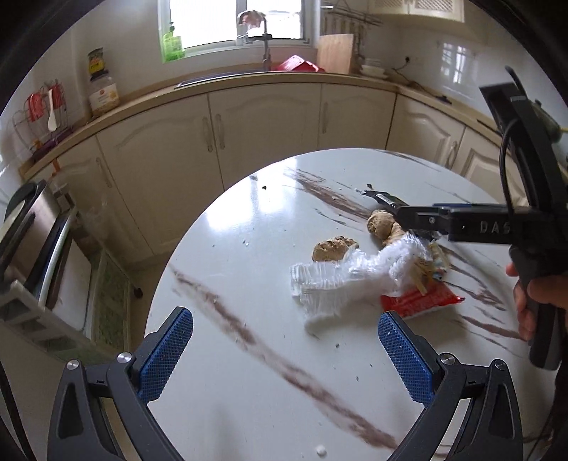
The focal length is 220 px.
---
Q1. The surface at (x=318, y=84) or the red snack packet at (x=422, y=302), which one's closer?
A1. red snack packet at (x=422, y=302)

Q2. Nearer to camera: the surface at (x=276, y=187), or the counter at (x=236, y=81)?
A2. surface at (x=276, y=187)

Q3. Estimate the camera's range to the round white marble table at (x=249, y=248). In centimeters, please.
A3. 22.8

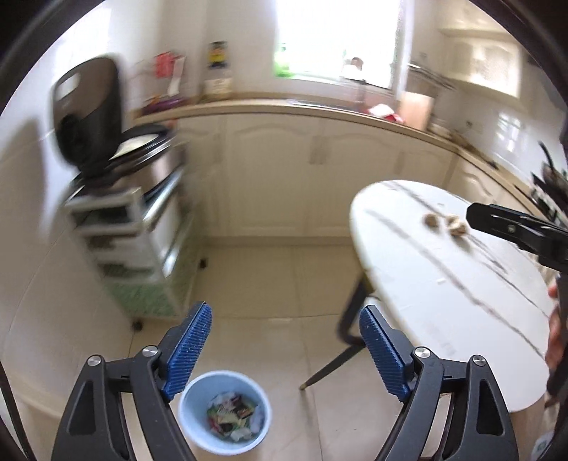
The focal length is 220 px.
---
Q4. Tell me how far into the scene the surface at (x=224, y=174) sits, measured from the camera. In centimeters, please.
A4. 111.3

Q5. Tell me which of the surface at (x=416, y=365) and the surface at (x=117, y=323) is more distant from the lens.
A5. surface at (x=117, y=323)

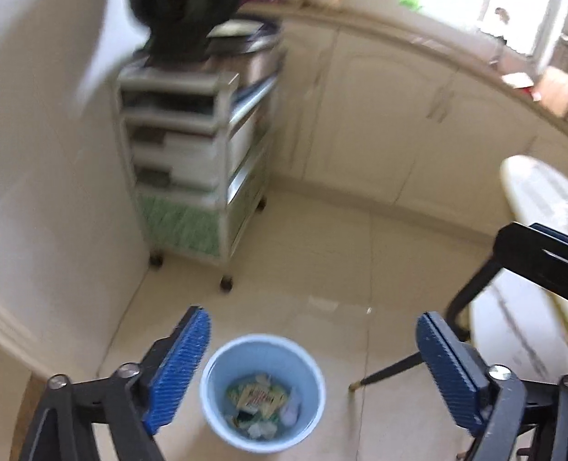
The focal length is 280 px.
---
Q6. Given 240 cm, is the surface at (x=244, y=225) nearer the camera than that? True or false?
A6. true

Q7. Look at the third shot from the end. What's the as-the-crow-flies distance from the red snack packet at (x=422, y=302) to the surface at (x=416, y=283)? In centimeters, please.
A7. 1.9

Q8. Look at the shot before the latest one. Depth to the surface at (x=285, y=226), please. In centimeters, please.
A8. 135.8

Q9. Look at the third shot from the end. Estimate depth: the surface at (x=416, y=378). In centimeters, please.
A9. 6.9

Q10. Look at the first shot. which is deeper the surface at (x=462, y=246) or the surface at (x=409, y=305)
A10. surface at (x=462, y=246)

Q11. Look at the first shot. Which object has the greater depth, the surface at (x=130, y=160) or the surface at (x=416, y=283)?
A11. surface at (x=130, y=160)

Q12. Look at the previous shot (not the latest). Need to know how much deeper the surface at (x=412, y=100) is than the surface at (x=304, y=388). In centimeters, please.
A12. 32.6

